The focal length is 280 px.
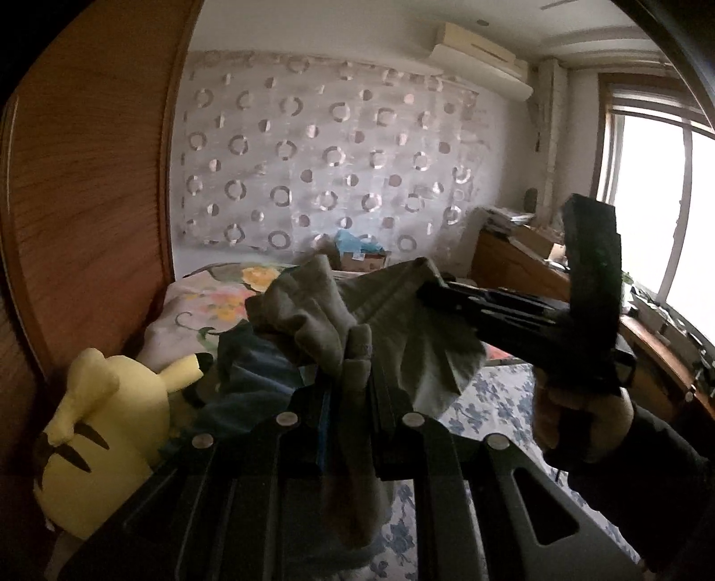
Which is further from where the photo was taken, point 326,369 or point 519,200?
point 519,200

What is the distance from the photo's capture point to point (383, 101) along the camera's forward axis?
58.81 inches

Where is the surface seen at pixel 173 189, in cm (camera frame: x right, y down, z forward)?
(-122.7, -78.1, 150.1)

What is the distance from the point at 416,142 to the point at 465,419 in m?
1.872

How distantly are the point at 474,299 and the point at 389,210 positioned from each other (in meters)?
1.843

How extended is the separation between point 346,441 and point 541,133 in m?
2.466

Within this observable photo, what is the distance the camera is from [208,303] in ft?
2.609

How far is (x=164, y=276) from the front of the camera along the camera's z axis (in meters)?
0.893

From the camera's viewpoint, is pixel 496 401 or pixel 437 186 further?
pixel 437 186

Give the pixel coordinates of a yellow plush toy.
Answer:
(107, 438)

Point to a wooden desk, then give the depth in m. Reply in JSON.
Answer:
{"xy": [527, 264], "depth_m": 1.583}

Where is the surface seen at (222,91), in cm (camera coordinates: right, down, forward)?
(-84.6, -138.2, 126.9)

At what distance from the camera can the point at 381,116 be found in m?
1.547

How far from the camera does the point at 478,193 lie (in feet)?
6.195

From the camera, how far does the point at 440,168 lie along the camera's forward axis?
1.759 m

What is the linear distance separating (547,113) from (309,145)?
1846 mm

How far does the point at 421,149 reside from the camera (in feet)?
5.528

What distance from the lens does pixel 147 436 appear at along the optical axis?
0.306 meters

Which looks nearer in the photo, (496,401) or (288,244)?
(496,401)
